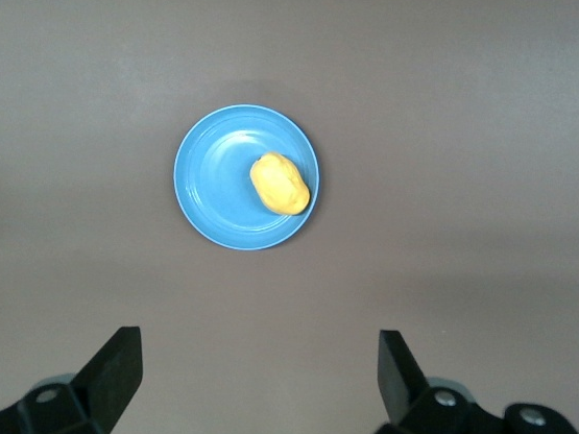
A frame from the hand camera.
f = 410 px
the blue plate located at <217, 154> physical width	20 cm
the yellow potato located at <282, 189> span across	6 cm
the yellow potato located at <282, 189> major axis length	9 cm
